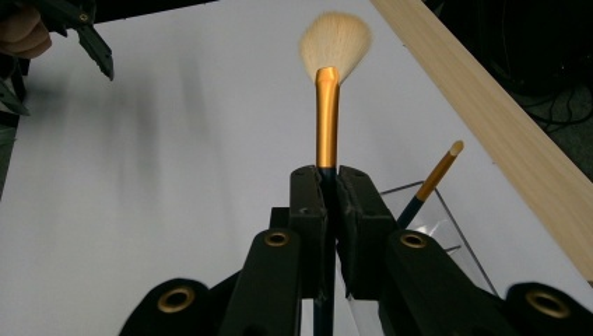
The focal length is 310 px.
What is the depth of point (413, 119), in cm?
35.0
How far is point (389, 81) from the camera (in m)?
0.38
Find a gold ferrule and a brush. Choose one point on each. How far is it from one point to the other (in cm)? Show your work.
Gold ferrule: at (327, 76), depth ≈ 8.8 cm
Brush: at (428, 185), depth ≈ 18.4 cm
Gap in the image plane ≈ 8.0 cm
Depth gap = 18.4 - 8.8 = 9.6 cm
Distance = √(gap in the image plane² + depth gap²) = √(8.0² + 9.6²) = 12.5 cm
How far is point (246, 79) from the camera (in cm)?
39.4
